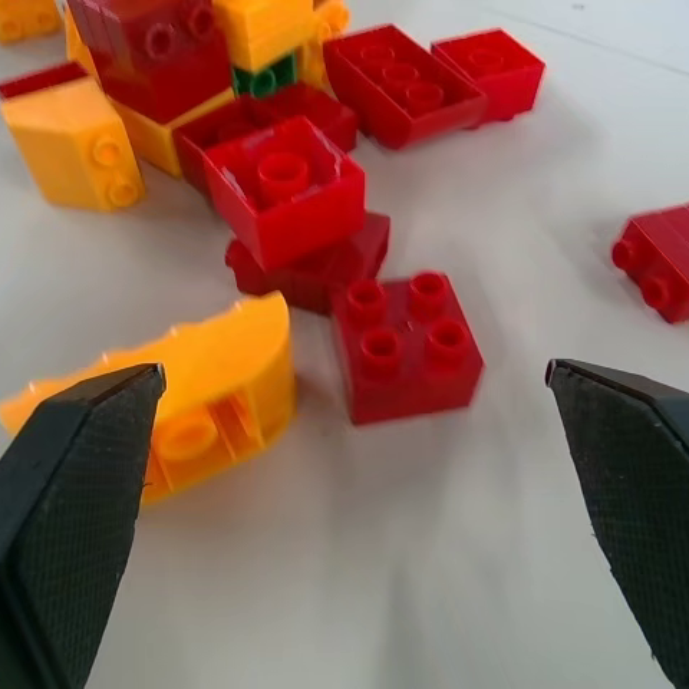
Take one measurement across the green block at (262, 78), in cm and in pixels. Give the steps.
Physical size ~ 2.2 cm
Opposite edges: (235, 86), (296, 70)
Apparent size = sqrt((296 - 235)**2 + (86 - 70)**2) = 63 px
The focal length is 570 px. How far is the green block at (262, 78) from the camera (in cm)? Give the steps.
Distance = focal length * physical size / apparent size = 570 * 2.2 / 63 = 19.9 cm
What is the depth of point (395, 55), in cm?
21.0
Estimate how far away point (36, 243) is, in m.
0.19
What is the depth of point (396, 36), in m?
0.21
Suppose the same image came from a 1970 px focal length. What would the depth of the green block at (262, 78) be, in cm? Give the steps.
Distance = focal length * physical size / apparent size = 1970 * 2.2 / 63 = 68.8 cm
